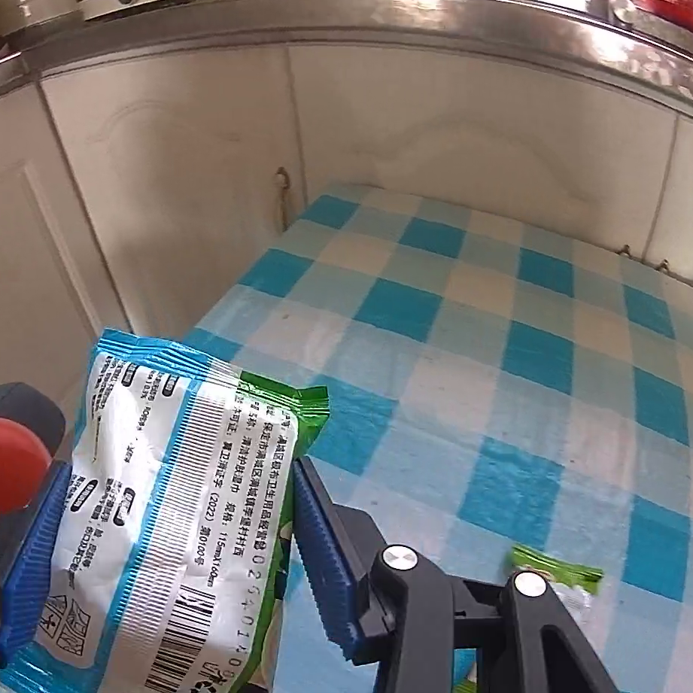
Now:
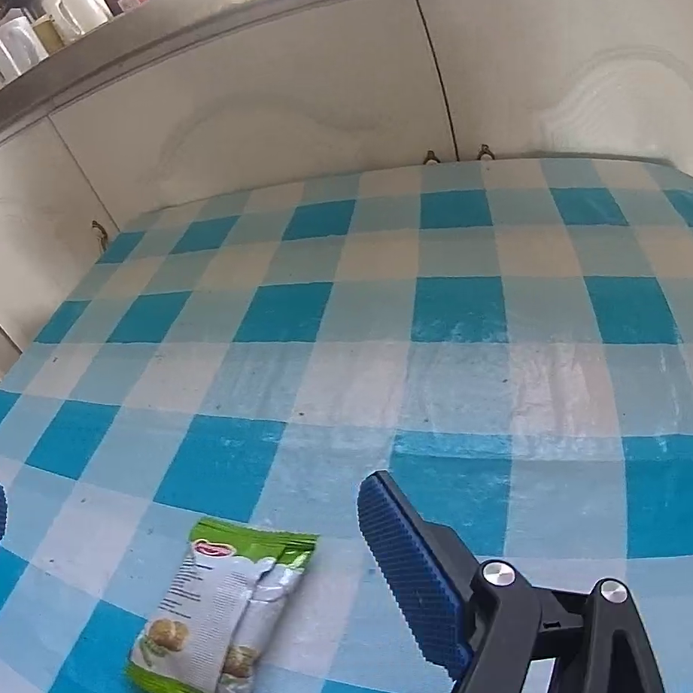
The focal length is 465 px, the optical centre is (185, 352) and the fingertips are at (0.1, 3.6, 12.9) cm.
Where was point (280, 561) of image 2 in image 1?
[583, 589]
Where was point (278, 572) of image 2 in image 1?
[585, 598]
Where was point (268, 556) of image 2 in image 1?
[577, 584]
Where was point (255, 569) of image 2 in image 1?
[575, 594]
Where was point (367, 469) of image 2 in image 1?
[620, 522]
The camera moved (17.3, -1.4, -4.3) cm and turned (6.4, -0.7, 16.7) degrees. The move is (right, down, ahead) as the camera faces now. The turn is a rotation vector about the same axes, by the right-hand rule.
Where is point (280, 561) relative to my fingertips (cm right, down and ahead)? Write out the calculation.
Same point in image 1: (583, 589)
Lens distortion: too large to triangulate
Depth: about 16.1 cm
Right of the camera: about 3.6 cm
Down from the camera: about 8.0 cm
Offset = (right, down, depth) - fingertips = (3.6, 8.0, 16.1) - (0.1, 3.6, 12.9) = (3.5, 4.4, 3.2) cm
Between the fingers? no
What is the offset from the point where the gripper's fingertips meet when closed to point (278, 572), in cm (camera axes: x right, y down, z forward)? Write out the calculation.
Same point in image 1: (585, 598)
Lens distortion: too large to triangulate
Depth: about 15.6 cm
Right of the camera: about 3.4 cm
Down from the camera: about 8.2 cm
Offset = (right, down, depth) - fingertips = (3.4, 8.2, 15.6) - (0.1, 3.6, 12.9) = (3.3, 4.6, 2.7) cm
Between the fingers? no
